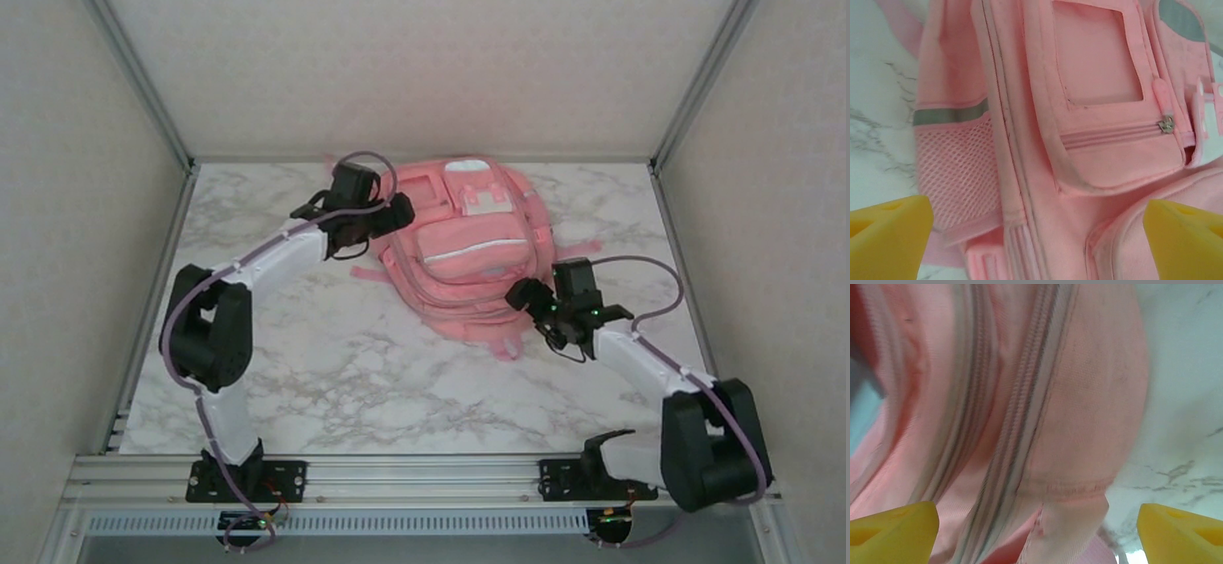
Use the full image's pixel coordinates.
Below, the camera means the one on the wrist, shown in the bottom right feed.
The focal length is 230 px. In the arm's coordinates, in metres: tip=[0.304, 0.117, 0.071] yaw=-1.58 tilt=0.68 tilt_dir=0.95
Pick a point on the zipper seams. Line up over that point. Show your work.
Zipper seams: pixel (1019, 418)
Going straight down, the gripper lands at: (1048, 505)
Offset right in the image ≈ -0.004 m
Offset up in the image ≈ 0.039 m
Image right, in the arm's axes = (cos(yaw), sin(yaw)) = (cos(-1.58), sin(-1.58)) = (-0.009, -1.000)
Image up, in the arm's axes = (-sin(yaw), cos(yaw)) = (1.000, -0.009)
Move = offset right · image right + offset up · image up = -0.004 · (-0.009, -1.000) + 0.039 · (1.000, -0.009) = (0.039, 0.004) m
Target = tip + move = (0.304, 0.117) + (0.039, 0.004) = (0.343, 0.121) m
Length of the move = √(0.039² + 0.004²) = 0.039 m
Lined up before the move (within 0.02 m)? 0.039 ≥ 0.02, so no
